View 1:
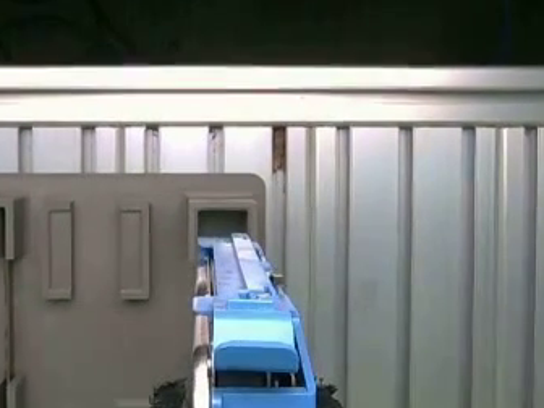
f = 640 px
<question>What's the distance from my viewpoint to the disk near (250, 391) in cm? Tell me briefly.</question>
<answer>Looks like 13.0 centimeters.</answer>
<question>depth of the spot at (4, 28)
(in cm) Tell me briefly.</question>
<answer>116.5 centimeters, roughly.</answer>
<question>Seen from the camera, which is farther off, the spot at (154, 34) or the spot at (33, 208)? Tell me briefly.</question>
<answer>The spot at (154, 34), by depth.</answer>
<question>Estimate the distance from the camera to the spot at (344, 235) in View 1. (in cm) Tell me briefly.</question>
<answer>About 41.5 centimeters from the camera.</answer>
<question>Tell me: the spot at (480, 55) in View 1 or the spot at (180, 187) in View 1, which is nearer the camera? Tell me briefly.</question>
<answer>Should be the spot at (180, 187) in View 1.</answer>
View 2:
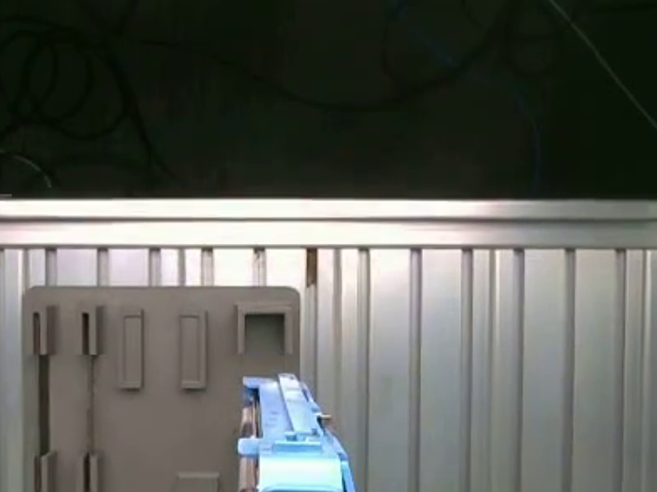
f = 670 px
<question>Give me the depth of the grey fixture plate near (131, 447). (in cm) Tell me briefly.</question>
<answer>That's 47.5 centimeters.</answer>
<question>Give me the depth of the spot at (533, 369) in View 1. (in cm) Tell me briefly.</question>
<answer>That's 43.4 centimeters.</answer>
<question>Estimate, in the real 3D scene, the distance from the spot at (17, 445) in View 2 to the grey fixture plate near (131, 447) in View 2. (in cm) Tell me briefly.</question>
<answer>Just about 8.9 centimeters.</answer>
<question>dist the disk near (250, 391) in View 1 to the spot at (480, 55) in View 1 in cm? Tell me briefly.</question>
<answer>Approximately 125.6 centimeters.</answer>
